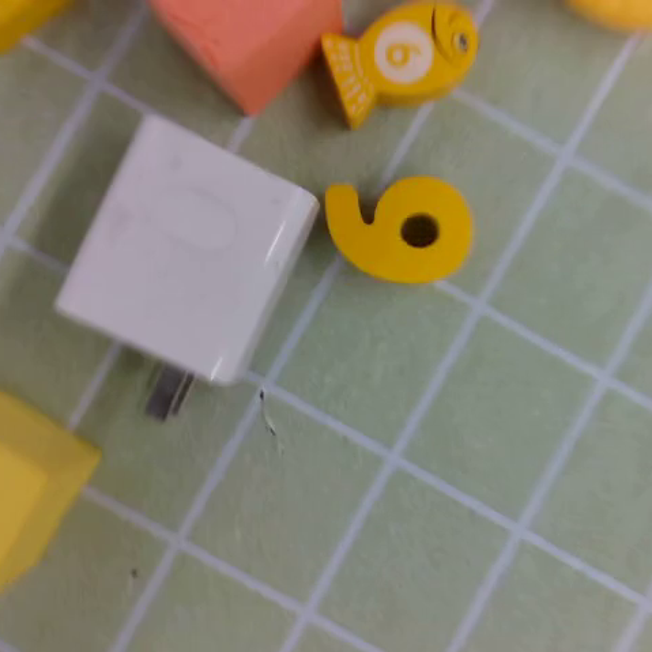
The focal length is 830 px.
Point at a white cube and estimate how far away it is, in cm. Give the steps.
Location: (188, 266)
Endpoints: (142, 350), (235, 155)
Size in the image = sqrt((235 - 142)^2 + (350 - 155)^2) = 216 px
True size: about 5.1 cm
Distance from the camera = focal length * true size / size in the image = 830 * 5.1 / 216 = 19.6 cm
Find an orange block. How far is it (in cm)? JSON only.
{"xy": [248, 41], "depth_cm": 19.9}
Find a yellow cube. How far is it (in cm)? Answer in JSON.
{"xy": [17, 482], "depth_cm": 19.1}
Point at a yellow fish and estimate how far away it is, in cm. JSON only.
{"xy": [398, 56], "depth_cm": 21.8}
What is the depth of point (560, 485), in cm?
23.0
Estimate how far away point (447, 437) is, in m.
0.229
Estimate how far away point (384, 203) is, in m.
0.216
